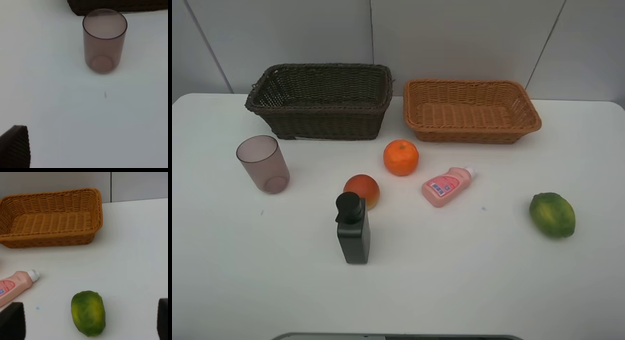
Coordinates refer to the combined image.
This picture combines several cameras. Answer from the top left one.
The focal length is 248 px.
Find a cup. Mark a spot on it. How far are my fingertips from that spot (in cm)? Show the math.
Where the fingertips would meet: pixel (106, 131), depth ≈ 12.4 cm
Cup: pixel (104, 39), depth ≈ 35.2 cm
Forward = object depth - fingertip depth = 35.2 - 12.4 = 22.8 cm
Right of the fingertips ≈ 0.4 cm
Down from the fingertips ≈ -7.5 cm
Distance = √(forward² + right² + down²) = √(22.8² + 0.4² + (-7.5)²) = 24.0 cm
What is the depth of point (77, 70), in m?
0.438
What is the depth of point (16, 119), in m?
0.376
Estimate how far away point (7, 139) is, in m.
0.103
